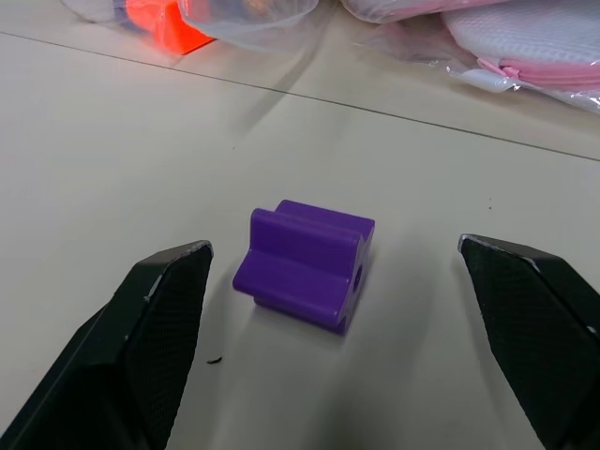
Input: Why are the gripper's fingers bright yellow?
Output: The gripper's fingers are not bright yellow; they are black.
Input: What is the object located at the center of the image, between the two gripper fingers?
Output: A small purple block with grooved sides
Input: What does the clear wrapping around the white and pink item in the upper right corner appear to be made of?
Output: Transparent plastic
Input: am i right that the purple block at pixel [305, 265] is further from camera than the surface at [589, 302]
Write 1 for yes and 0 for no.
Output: 1
